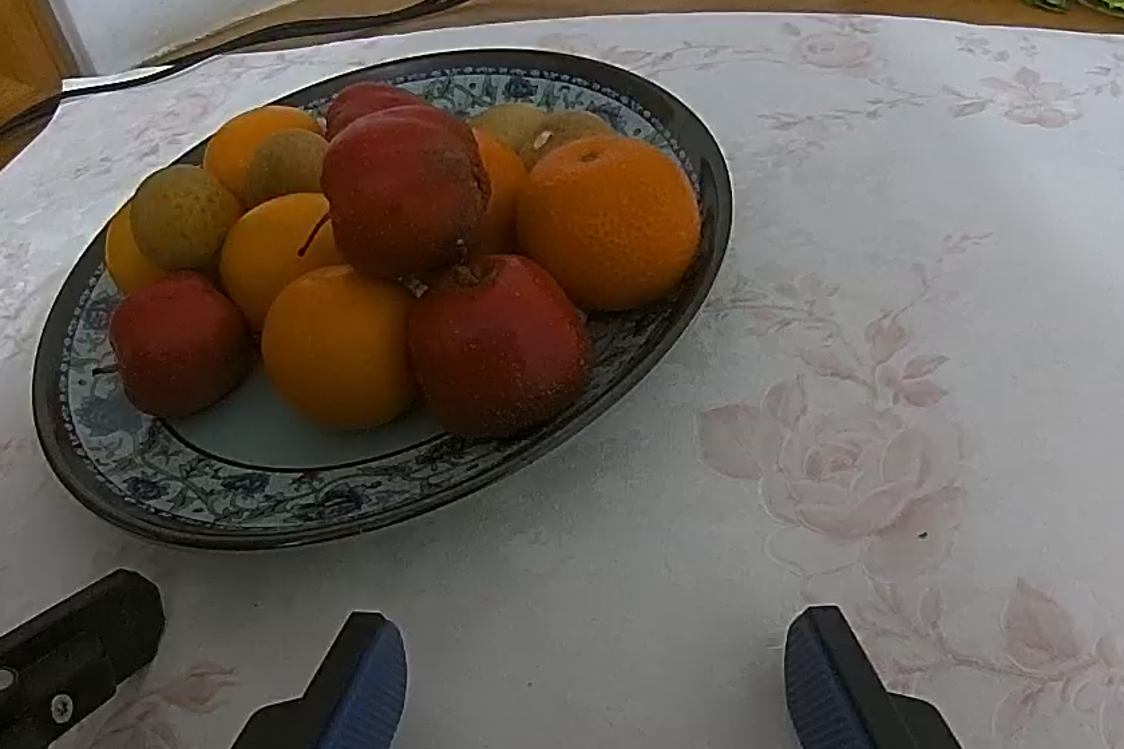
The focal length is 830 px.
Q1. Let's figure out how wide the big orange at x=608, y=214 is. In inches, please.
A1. Close to 1.4 inches.

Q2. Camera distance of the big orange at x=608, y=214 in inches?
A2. About 5.8 inches.

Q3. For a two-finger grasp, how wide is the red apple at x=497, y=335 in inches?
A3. 1.2 inches or so.

